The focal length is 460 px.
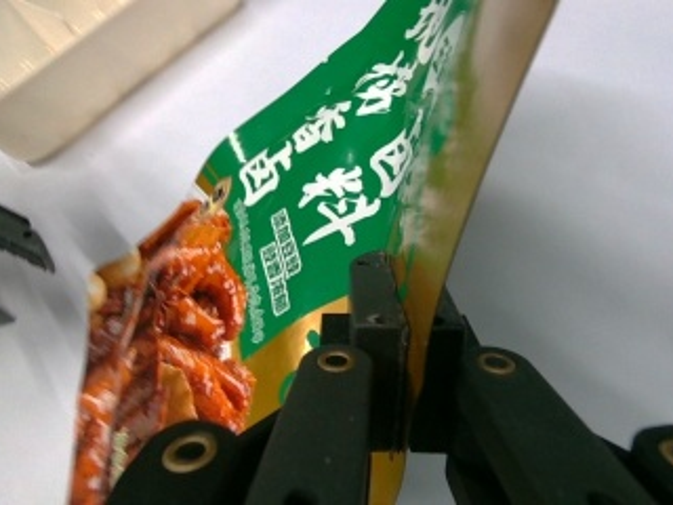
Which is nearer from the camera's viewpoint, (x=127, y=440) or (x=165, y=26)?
(x=127, y=440)

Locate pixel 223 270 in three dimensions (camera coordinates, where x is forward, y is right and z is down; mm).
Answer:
(172, -42, 7)

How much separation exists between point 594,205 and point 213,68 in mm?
261

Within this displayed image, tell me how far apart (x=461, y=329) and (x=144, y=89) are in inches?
13.09

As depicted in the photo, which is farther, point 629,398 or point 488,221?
point 488,221

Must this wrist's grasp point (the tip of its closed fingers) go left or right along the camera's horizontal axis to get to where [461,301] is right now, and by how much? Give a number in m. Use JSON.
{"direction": "right", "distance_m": 0.035}

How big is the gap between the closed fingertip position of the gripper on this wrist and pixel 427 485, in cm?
6.8

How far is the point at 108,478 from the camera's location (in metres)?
0.162

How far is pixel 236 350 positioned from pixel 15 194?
9.72 inches

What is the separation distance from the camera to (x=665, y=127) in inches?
7.05

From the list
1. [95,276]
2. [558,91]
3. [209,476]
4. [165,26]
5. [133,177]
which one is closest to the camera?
[209,476]

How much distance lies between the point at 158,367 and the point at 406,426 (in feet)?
0.400

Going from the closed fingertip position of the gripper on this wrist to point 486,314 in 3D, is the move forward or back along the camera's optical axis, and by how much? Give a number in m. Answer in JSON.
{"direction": "forward", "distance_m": 0.048}

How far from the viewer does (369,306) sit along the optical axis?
0.084m

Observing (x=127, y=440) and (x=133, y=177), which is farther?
(x=133, y=177)

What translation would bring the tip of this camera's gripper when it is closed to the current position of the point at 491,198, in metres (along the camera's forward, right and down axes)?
(0.074, 0.053, -0.031)

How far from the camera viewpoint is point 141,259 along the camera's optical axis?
0.223 metres

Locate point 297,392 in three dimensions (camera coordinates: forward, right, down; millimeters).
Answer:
(64, -5, 20)

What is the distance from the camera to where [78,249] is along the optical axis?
25.4 centimetres

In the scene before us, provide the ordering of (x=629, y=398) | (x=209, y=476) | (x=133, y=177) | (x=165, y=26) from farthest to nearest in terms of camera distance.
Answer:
(x=165, y=26)
(x=133, y=177)
(x=629, y=398)
(x=209, y=476)

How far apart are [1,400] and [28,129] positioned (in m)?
0.176

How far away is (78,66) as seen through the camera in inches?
11.70

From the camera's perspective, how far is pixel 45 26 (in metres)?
0.379

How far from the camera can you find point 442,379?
77 millimetres

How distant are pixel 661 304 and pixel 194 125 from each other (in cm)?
25.8

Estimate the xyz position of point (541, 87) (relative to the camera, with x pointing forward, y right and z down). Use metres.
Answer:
(0.211, 0.095, -0.077)

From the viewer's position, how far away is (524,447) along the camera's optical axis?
5.2 centimetres
